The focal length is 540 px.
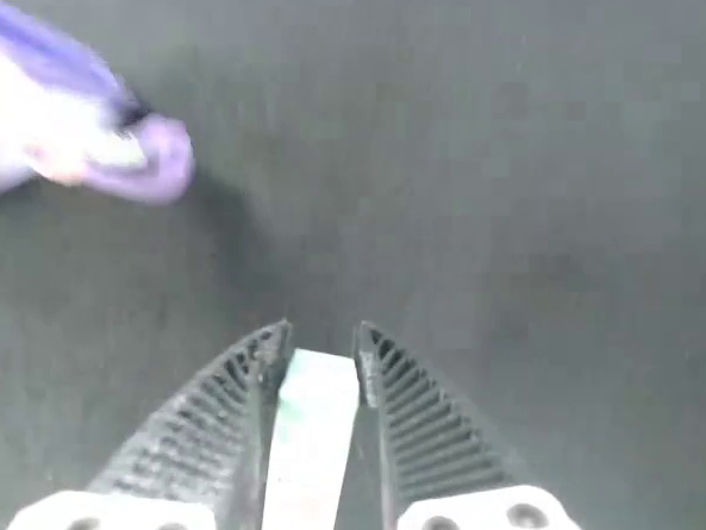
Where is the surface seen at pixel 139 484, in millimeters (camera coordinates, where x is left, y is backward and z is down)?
(33, -84, 34)

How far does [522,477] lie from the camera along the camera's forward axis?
9.0 cm

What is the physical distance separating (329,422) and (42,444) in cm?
21.9

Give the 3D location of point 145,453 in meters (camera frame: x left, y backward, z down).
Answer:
(0.034, -0.090, 0.031)

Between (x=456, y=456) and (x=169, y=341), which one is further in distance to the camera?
(x=169, y=341)

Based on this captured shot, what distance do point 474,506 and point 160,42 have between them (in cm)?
28.4

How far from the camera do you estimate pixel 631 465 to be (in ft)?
0.80

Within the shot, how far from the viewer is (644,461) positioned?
244 mm

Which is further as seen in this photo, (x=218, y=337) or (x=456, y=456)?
(x=218, y=337)

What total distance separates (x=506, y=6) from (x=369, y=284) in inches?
6.02

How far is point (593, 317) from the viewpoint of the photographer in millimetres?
253

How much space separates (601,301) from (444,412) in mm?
179

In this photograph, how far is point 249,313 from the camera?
10.60 inches

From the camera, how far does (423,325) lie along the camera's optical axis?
0.26m

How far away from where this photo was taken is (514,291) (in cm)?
25.7

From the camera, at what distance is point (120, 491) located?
3.23 inches

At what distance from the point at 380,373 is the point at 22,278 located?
0.800 ft

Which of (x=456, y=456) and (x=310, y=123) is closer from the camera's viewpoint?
(x=456, y=456)

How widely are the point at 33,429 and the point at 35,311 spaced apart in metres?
0.06

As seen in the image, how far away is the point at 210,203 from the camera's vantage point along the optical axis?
27.7cm

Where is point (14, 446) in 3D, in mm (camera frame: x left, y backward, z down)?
(171, -273, 92)
